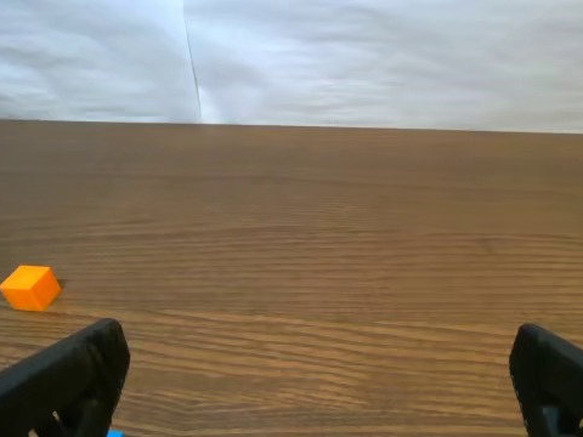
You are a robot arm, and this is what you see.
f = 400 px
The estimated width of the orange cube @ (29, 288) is 0.04 metres.
